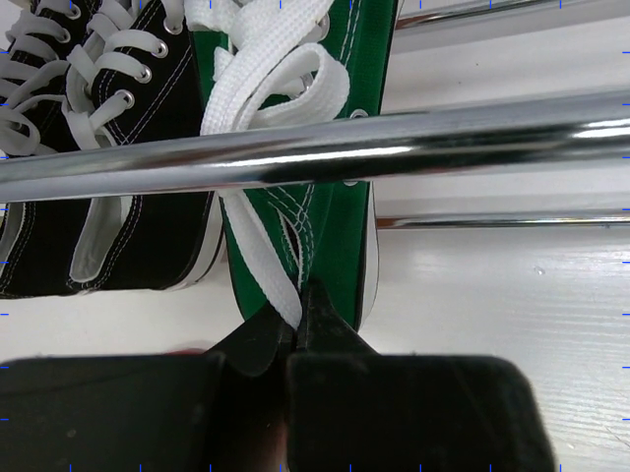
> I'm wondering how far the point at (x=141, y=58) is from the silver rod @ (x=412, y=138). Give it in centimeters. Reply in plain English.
The point at (x=141, y=58) lies at a distance from the silver rod @ (x=412, y=138) of about 18.9 cm.
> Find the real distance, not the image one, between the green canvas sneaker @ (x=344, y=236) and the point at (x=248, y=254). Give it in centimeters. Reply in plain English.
As the crow flies, the green canvas sneaker @ (x=344, y=236) to the point at (x=248, y=254) is 4.2 cm.
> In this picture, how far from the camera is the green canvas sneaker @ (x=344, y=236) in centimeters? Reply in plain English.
The z-distance from the camera to the green canvas sneaker @ (x=344, y=236) is 13.9 cm.
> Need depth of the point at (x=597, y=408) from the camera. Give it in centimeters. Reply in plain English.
The photo places the point at (x=597, y=408) at a depth of 20.4 cm.
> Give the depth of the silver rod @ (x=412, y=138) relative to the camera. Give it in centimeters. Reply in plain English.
The estimated depth of the silver rod @ (x=412, y=138) from the camera is 6.3 cm.
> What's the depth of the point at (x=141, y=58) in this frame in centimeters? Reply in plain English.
From the lens, the point at (x=141, y=58) is about 19.7 cm away.
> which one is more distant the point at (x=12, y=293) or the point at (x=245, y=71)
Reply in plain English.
Of the point at (x=12, y=293) and the point at (x=245, y=71), the one with the larger depth is the point at (x=12, y=293).
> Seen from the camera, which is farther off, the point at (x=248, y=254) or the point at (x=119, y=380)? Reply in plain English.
Out of the point at (x=248, y=254) and the point at (x=119, y=380), the one further from the camera is the point at (x=248, y=254).
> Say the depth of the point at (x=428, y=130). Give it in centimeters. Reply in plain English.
The point at (x=428, y=130) sits 6.2 cm from the camera.
